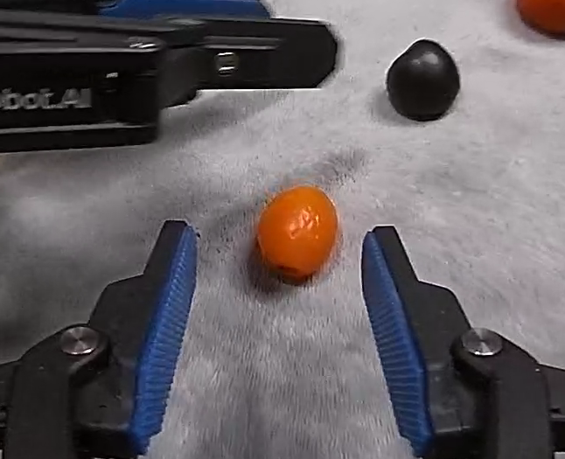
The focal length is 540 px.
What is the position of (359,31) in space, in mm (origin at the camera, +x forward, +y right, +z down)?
(218, 33, -84)

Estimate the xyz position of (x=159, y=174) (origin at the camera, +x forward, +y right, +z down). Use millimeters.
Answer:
(202, -47, -20)

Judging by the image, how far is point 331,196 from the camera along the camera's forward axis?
18.1cm

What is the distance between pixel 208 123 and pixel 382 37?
0.082 metres

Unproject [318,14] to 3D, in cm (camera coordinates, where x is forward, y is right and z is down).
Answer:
(22.8, 1.7, -9.6)

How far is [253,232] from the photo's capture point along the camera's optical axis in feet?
0.593

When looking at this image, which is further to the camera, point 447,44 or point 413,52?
point 447,44

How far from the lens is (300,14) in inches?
9.05

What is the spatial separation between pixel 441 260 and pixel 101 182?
13.0 cm

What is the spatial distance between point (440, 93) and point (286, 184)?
63mm

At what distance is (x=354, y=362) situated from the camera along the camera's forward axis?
0.151 m

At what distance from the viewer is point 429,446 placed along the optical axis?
74 mm

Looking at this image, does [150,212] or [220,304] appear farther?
[150,212]

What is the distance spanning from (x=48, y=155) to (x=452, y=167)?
166 millimetres

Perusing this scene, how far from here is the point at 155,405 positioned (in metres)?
0.083

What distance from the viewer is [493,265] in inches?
6.12

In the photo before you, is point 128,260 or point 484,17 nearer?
point 128,260

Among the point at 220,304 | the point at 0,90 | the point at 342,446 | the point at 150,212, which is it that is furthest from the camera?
the point at 150,212

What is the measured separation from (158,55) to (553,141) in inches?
5.58

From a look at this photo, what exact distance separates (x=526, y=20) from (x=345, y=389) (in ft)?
0.537

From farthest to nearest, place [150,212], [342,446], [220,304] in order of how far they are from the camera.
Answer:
[150,212]
[220,304]
[342,446]

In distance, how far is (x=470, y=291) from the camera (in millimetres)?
153

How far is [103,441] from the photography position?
7.3 centimetres
